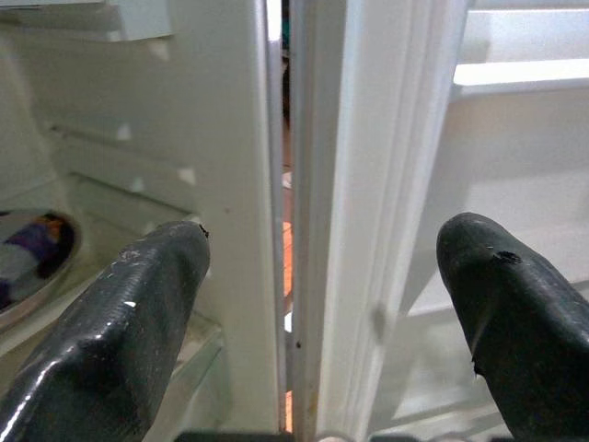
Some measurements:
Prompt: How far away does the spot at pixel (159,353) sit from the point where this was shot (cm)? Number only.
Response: 7.3

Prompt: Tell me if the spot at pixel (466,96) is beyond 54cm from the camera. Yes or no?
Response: No.

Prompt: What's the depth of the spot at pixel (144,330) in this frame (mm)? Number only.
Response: 66

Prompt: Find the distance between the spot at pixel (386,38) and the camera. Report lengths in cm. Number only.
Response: 21.8

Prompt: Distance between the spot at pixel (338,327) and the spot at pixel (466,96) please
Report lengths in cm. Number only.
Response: 26.3

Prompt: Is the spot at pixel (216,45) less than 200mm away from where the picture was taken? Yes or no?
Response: No.

